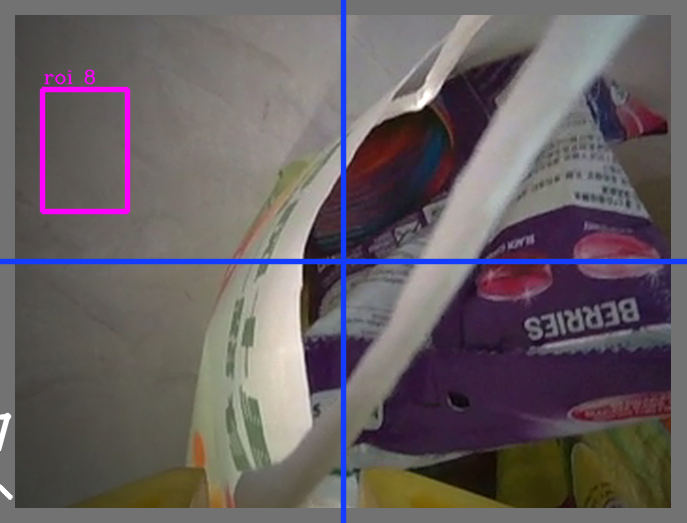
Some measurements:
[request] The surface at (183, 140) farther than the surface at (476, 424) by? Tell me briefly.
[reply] Just about 8.0 inches.
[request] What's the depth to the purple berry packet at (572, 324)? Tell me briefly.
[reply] 6.6 inches, roughly.
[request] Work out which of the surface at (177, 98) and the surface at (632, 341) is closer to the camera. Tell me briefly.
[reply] Looks like the surface at (632, 341).
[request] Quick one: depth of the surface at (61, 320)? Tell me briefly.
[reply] The surface at (61, 320) sits about 13.4 inches away.
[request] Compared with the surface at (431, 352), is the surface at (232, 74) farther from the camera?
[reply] Yes.
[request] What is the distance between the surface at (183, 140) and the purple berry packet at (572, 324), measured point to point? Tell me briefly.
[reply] Looks like 10.2 inches.
